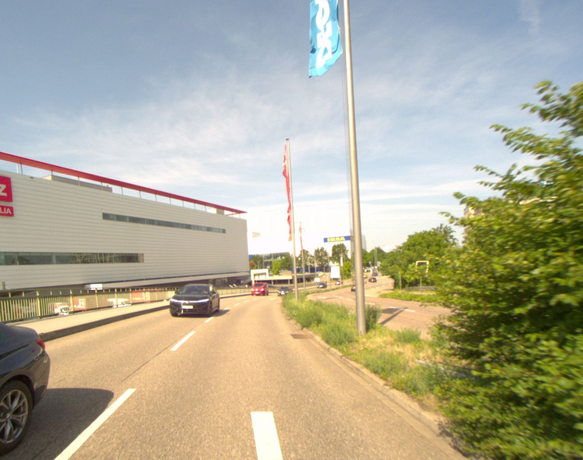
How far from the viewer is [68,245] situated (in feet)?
219

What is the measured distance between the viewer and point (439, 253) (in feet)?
265

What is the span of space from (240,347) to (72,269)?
2895 inches

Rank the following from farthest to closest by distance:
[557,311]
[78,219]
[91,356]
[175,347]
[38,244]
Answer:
1. [78,219]
2. [38,244]
3. [175,347]
4. [91,356]
5. [557,311]

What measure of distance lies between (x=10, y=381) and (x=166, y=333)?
8.42m

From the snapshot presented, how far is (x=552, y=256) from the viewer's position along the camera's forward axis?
2.47 meters

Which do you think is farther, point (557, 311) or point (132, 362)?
point (132, 362)

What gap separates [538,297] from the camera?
2284 millimetres

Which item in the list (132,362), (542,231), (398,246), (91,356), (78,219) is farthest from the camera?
(398,246)

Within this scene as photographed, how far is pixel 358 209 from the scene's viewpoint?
867 centimetres

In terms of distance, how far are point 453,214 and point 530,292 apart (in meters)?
0.77

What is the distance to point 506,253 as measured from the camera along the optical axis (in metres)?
2.58

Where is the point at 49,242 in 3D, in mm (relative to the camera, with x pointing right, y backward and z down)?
(-48118, -62925, 2097)

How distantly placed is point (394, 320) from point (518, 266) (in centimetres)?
1111

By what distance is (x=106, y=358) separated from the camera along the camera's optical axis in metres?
6.73

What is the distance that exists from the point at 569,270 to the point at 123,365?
269 inches

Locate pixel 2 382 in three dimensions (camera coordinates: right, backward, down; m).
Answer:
(-2.60, -2.60, 1.35)

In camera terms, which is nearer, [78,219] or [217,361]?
[217,361]

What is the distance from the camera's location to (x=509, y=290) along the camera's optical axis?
2.29m

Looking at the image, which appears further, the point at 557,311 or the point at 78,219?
the point at 78,219

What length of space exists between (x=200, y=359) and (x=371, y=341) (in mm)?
4018

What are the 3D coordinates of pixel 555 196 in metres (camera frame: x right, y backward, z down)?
(1.69, -2.67, -0.19)

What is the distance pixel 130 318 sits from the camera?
1397cm
